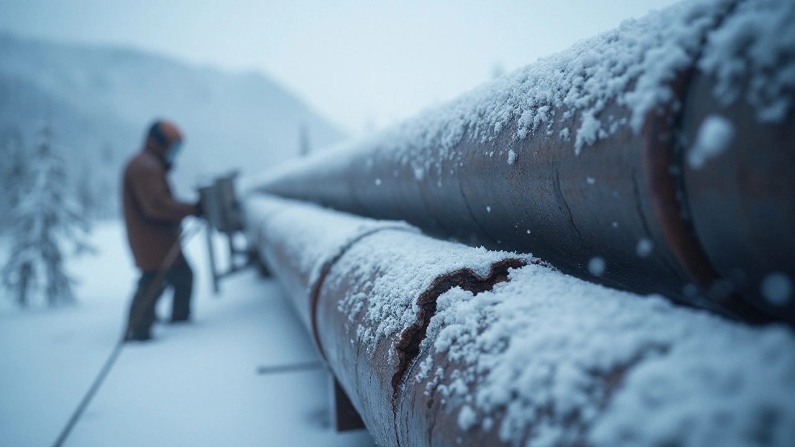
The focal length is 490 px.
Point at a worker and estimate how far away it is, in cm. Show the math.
Location: (155, 230)
Endpoints: (150, 338), (155, 121)
Size in pixels = √((155 - 150)² + (338 - 121)²) = 217 px
True size ≈ 171.0 cm
Distance = focal length × true size / size in pixels = 490 × 171.0 / 217 = 386.1 cm
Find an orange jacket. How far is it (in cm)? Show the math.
Location: (150, 208)
Endpoints: (147, 138), (156, 269)
Size in pixels = √((156 - 147)² + (269 - 138)²) = 131 px
True size ≈ 102.7 cm
Distance = focal length × true size / size in pixels = 490 × 102.7 / 131 = 384.1 cm
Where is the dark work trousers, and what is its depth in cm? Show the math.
Location: (179, 300)
Endpoints: (132, 331), (190, 269)
Size in pixels = √((190 - 132)² + (331 - 269)²) = 85 px
True size ≈ 69.9 cm
Distance = focal length × true size / size in pixels = 490 × 69.9 / 85 = 403.0 cm
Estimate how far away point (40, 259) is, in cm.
557.0
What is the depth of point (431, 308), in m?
1.37
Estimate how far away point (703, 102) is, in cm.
107.3
